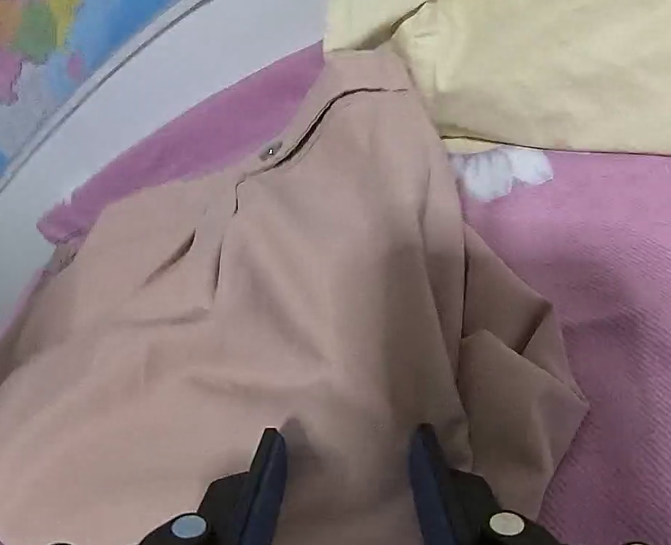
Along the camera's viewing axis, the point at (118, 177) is 53.2 cm out.
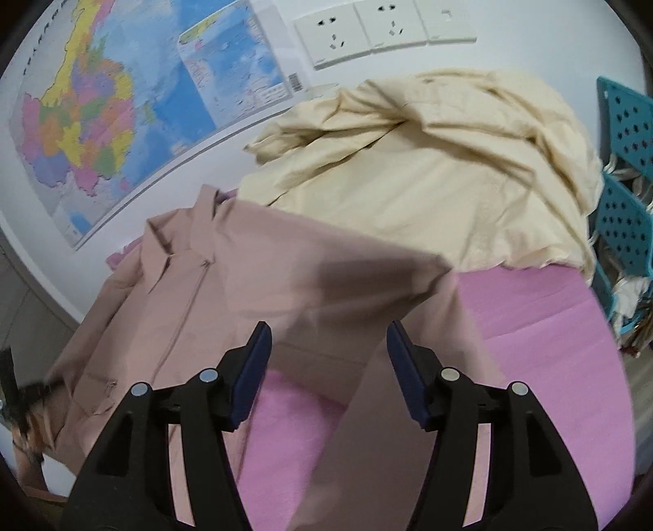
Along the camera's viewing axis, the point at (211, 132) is 34.9 cm out.
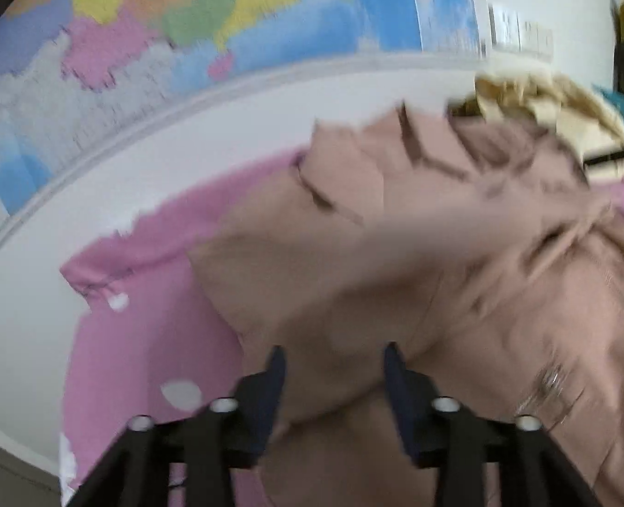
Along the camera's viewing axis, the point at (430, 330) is 14.6 cm out.
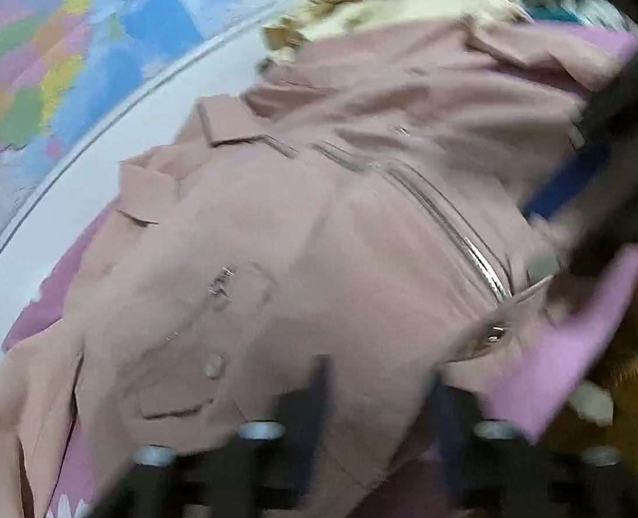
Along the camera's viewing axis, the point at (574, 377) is 10.2 cm out.
